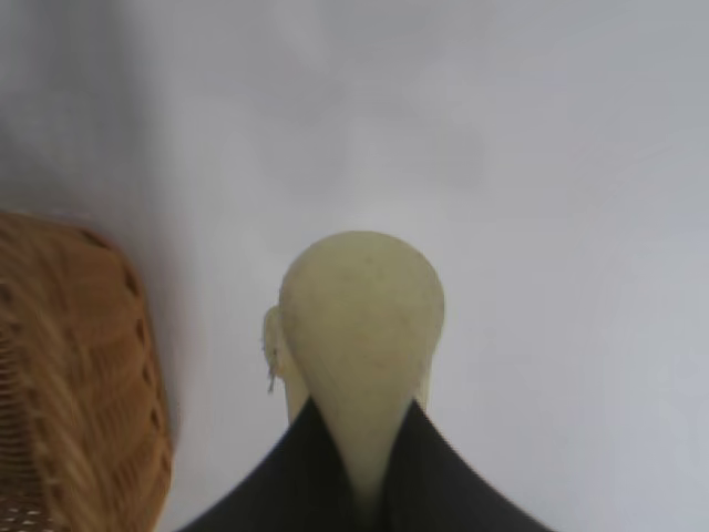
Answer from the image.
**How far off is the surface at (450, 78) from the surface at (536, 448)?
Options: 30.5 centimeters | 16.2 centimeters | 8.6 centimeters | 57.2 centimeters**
16.2 centimeters

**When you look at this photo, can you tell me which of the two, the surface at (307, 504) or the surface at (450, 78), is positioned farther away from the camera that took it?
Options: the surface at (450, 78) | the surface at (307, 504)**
the surface at (450, 78)

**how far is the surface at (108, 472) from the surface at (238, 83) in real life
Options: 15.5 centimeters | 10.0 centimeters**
15.5 centimeters

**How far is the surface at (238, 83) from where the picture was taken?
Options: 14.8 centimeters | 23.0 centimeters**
23.0 centimeters

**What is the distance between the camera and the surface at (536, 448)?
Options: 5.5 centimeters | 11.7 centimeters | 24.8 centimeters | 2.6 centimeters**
24.8 centimeters

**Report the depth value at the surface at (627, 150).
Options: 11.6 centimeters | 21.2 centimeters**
21.2 centimeters

